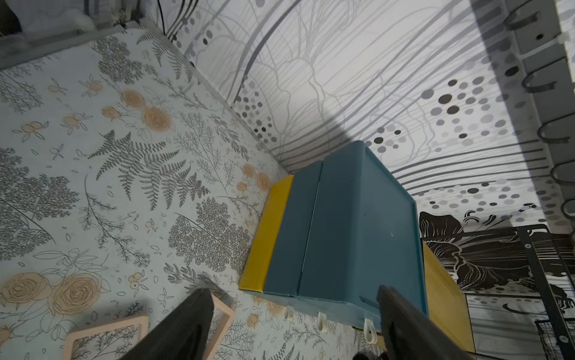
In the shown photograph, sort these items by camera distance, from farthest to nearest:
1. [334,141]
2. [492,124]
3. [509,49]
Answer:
[334,141]
[492,124]
[509,49]

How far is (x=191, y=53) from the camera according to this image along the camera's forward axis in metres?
0.40

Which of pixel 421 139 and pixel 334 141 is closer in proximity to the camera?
pixel 421 139

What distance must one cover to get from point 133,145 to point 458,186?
596mm

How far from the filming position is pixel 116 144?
0.963 feet

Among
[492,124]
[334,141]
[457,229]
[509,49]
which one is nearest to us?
[509,49]

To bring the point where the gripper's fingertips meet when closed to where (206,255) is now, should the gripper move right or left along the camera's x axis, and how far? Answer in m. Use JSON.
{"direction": "left", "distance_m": 0.139}

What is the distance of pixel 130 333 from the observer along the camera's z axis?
24.6cm

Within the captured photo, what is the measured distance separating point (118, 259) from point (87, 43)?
1.015ft

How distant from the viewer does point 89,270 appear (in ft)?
0.78

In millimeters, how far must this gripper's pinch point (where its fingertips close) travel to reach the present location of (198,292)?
41

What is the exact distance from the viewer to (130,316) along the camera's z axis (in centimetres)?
25.1

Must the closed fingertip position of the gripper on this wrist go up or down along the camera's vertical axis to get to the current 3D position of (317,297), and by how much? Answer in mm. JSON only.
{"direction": "down", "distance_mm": 68}

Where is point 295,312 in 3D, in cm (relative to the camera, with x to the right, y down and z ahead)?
(0.8, 24.8, 40.5)

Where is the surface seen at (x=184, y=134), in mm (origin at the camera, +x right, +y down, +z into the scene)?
(-193, -79, 363)

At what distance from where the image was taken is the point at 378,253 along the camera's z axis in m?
0.25

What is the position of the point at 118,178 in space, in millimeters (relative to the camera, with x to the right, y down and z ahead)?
(-243, -4, 283)

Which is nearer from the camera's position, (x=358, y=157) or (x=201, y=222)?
(x=358, y=157)

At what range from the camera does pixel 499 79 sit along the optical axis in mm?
270

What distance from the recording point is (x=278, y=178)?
48.5cm

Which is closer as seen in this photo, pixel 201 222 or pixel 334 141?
pixel 201 222

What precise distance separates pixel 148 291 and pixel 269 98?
36.3 centimetres

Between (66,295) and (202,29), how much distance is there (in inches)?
15.94

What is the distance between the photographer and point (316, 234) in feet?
0.88

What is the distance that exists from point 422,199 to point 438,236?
0.457ft

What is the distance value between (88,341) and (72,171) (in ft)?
0.62

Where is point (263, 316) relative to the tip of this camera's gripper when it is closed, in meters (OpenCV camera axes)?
(-0.050, 0.178, 0.268)
